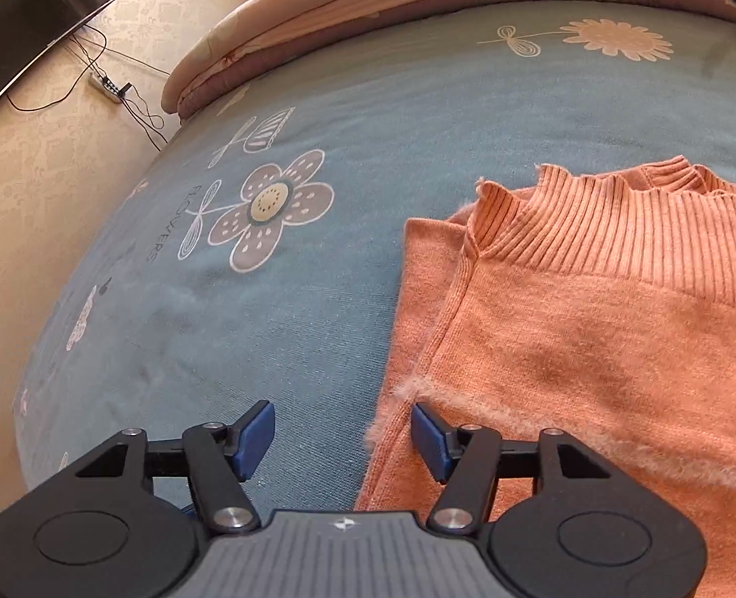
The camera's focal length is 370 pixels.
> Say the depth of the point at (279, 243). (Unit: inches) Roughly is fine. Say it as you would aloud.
thirteen inches
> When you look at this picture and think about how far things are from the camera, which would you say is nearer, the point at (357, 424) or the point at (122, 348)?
the point at (357, 424)
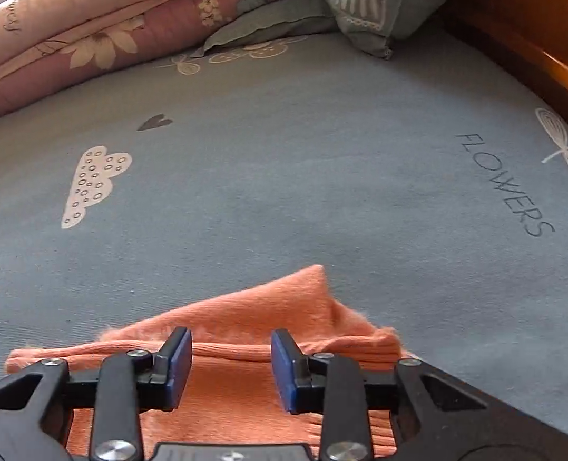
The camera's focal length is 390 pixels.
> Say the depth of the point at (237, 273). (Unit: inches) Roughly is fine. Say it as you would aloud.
eleven inches
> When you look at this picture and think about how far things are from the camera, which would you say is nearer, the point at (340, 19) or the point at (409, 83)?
the point at (409, 83)
